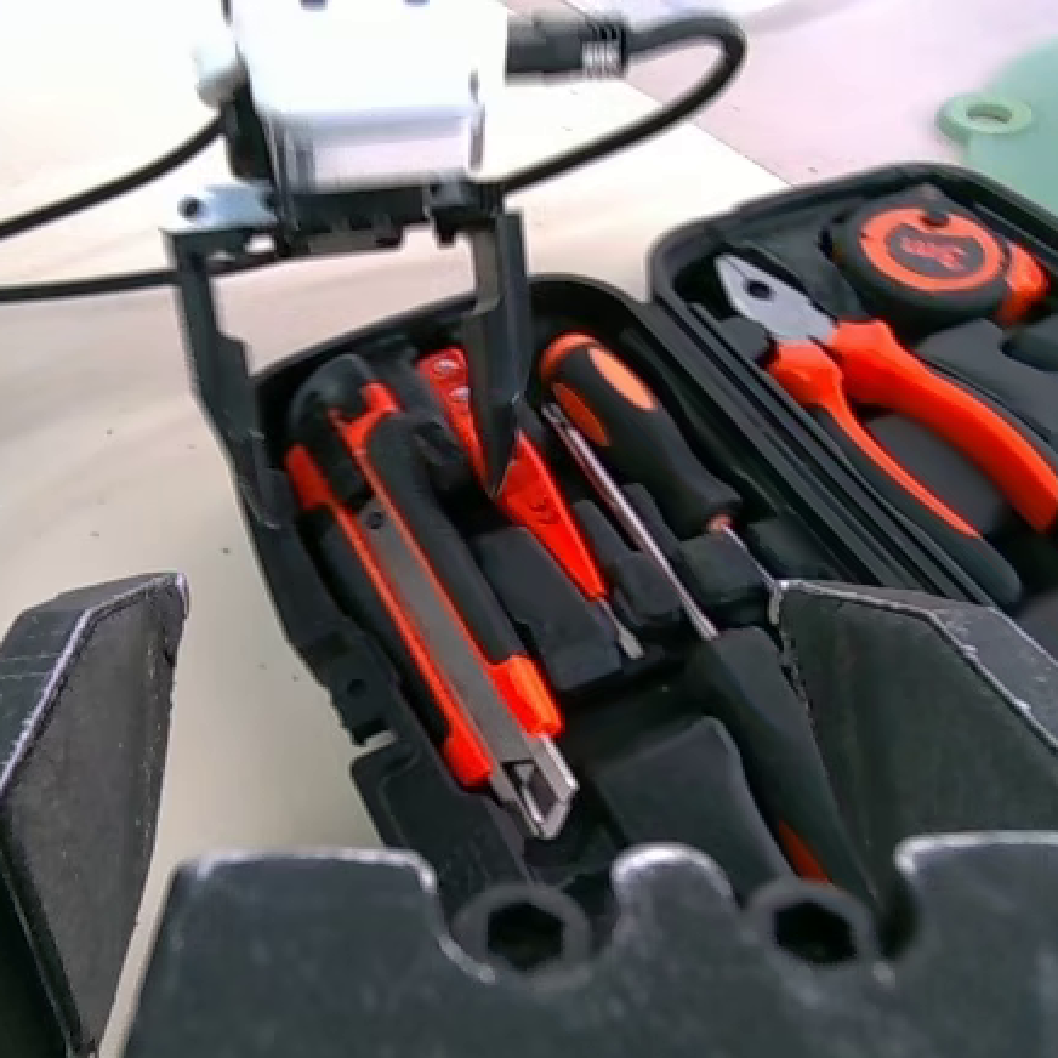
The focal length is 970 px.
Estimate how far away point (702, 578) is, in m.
0.250
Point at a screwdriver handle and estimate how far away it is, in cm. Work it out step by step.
Position in the image: (593, 387)
Endpoints: (609, 460), (664, 409)
Size in the image = √((664 - 609)² + (460 - 409)²) = 75 px
Real size ≈ 2.2 cm
Distance = focal length × real size / size in the image = 970 × 2.2 / 75 = 28.5 cm
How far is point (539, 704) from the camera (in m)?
0.228
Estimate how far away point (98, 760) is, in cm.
7.4
